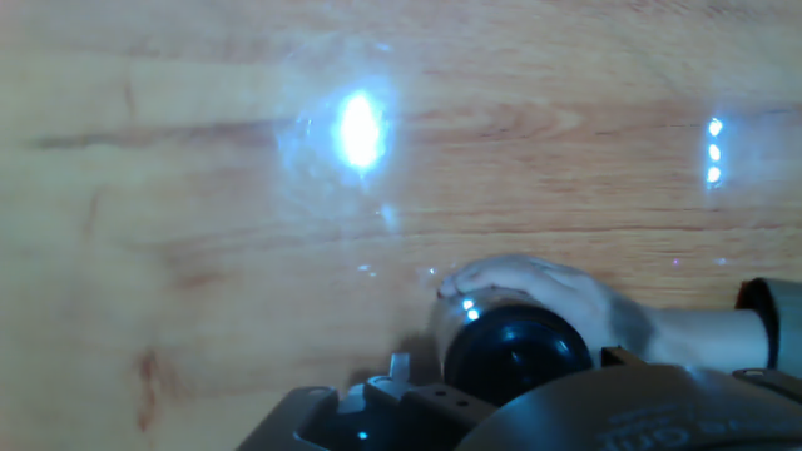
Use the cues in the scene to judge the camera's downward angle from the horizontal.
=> ~88 degrees.
